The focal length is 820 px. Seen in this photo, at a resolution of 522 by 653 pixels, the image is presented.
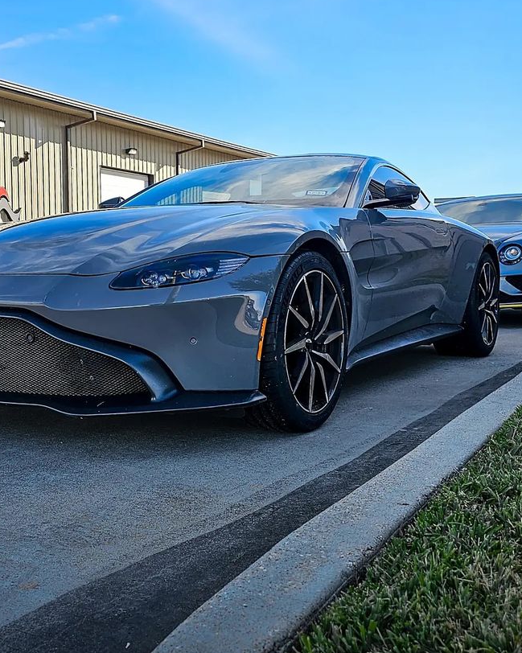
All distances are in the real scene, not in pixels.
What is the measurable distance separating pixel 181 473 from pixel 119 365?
1.44 feet

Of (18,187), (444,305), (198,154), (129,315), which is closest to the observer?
(129,315)

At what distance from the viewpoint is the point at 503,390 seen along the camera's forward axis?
3713 mm

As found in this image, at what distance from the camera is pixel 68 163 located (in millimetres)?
22393

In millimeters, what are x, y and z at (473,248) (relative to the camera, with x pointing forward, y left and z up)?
(5553, -1420, 528)

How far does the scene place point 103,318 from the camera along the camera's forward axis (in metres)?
2.85

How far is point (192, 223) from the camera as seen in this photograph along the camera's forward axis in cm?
328

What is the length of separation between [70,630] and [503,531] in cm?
100

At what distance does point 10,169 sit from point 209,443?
19.3 meters

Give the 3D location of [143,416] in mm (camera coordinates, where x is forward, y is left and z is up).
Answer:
(3564, 516, -396)

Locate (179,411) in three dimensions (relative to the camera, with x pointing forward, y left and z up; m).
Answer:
(2.88, 0.29, -0.30)

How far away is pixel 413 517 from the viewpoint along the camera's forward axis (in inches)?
81.3

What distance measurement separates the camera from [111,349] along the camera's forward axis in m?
2.86

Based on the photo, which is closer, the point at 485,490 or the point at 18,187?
the point at 485,490

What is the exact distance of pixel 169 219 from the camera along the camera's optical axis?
3.39m

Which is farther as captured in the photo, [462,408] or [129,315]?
[462,408]

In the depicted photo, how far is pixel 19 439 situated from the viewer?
3171mm

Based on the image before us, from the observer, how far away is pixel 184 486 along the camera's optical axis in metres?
2.64

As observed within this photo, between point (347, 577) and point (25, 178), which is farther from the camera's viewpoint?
point (25, 178)

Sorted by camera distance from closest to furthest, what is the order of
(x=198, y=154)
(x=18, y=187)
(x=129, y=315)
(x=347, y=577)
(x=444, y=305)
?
(x=347, y=577) → (x=129, y=315) → (x=444, y=305) → (x=18, y=187) → (x=198, y=154)

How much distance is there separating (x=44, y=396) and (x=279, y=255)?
3.40 feet

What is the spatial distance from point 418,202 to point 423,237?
1.24 ft

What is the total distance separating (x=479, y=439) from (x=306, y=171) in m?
2.03
